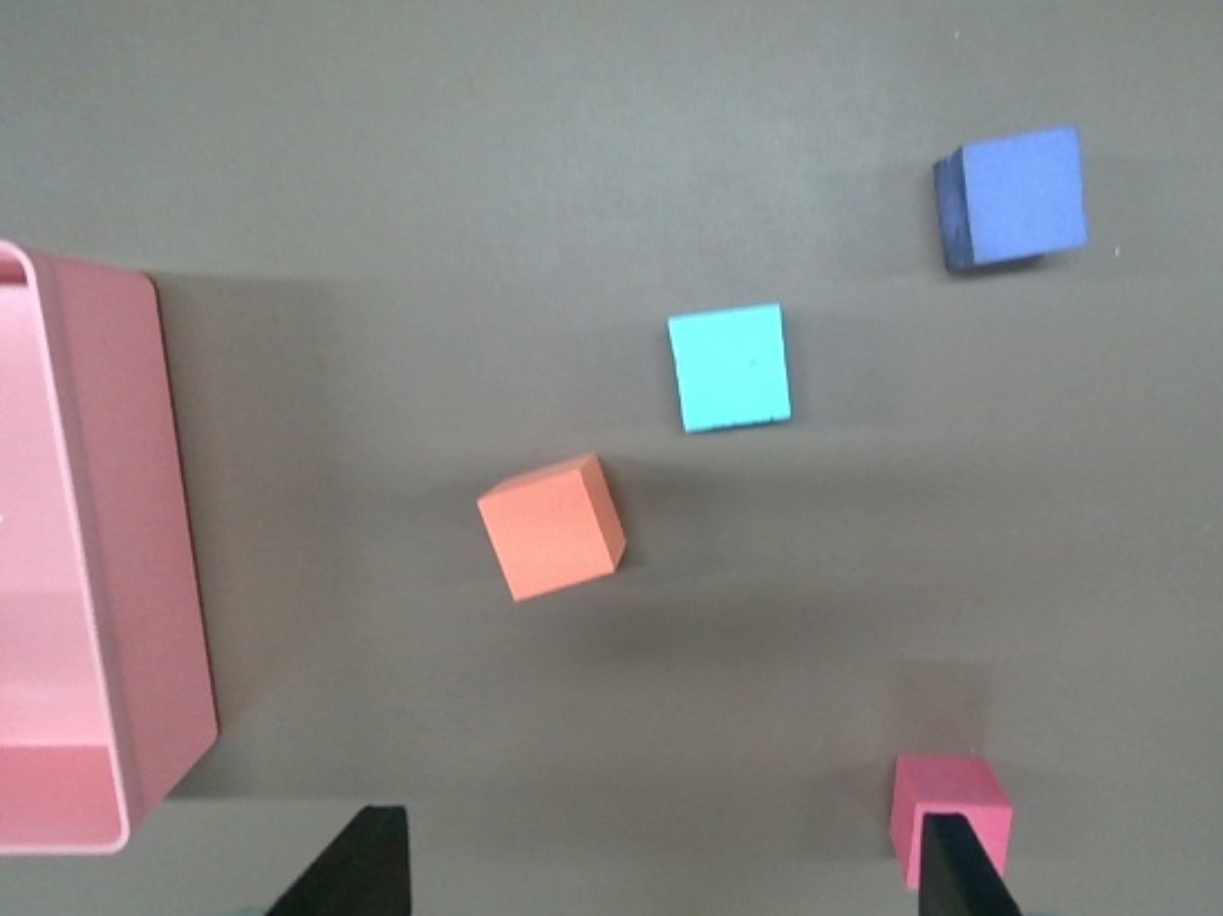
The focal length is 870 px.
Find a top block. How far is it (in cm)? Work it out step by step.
Position in the image: (1009, 191)
Edges: (938, 212), (1083, 185)
Span in the image = √((1083 - 938)² + (212 - 185)²) = 147 px
True span ≈ 7.5 cm
Depth = focal length × true span / span in the image = 870 × 7.5 / 147 = 44.4 cm
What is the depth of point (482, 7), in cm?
47.2
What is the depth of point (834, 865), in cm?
58.8
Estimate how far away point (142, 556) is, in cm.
48.8
